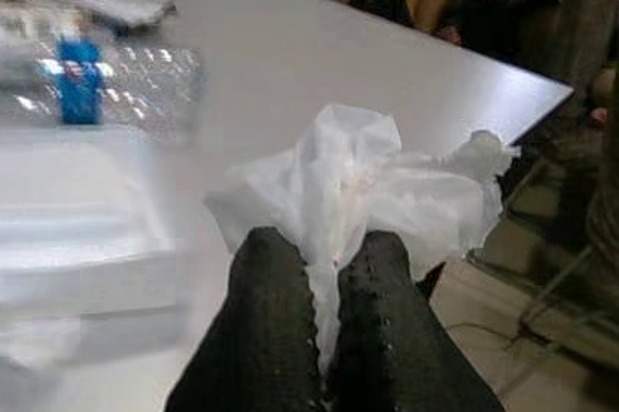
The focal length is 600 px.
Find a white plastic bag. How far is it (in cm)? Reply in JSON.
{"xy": [348, 183], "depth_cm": 9.6}
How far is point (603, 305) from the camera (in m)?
0.924
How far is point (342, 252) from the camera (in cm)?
8.7
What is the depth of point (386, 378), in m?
0.063
